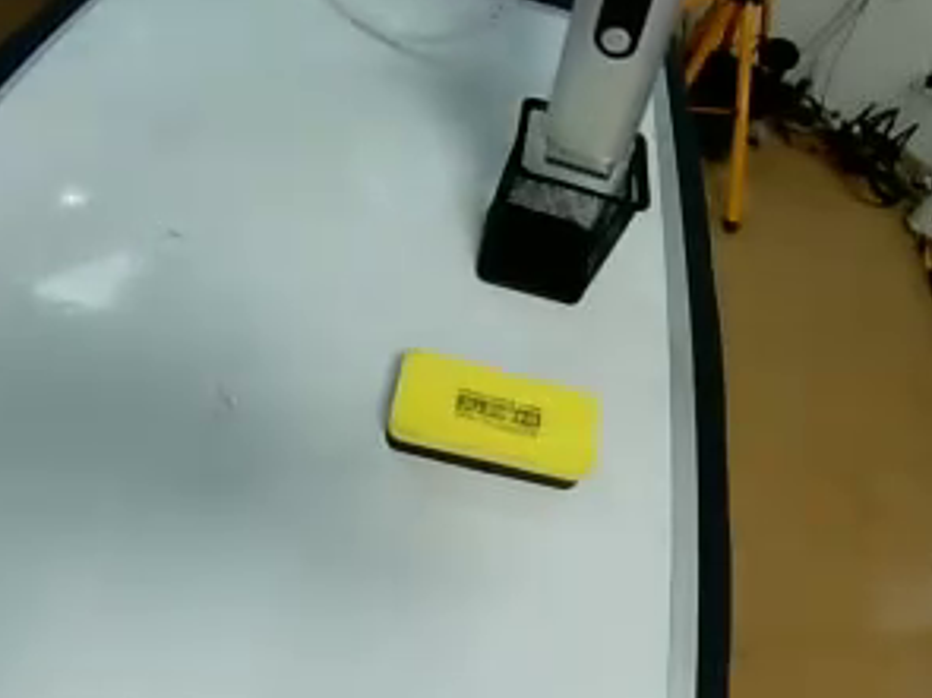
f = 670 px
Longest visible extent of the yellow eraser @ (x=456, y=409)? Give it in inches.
4.3 in.

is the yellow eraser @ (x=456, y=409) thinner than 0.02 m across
No.

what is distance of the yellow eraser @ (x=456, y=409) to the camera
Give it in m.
0.342 m.

